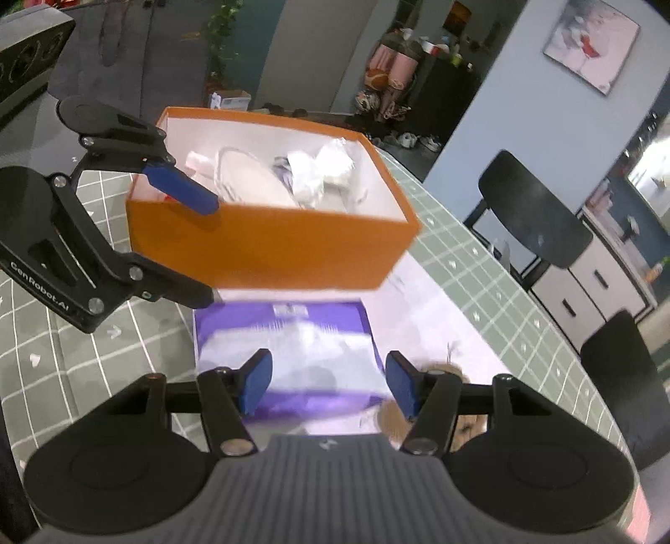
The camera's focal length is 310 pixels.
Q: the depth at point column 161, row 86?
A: 125 centimetres
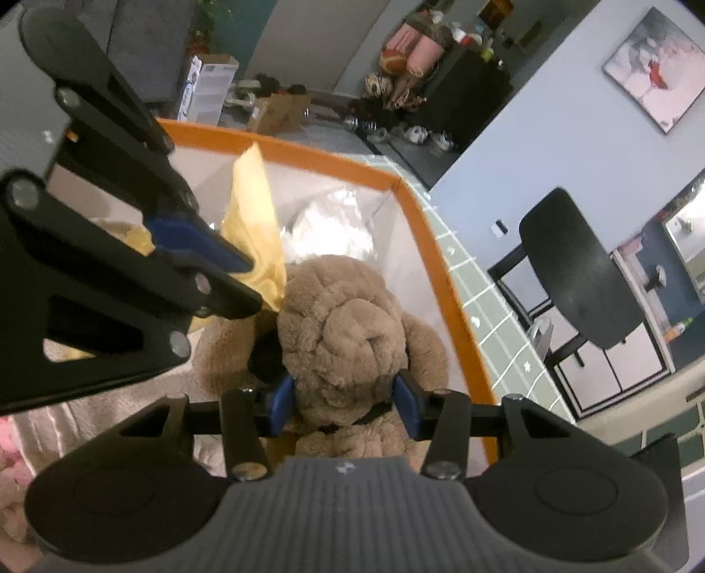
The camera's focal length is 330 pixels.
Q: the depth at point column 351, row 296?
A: 13 centimetres
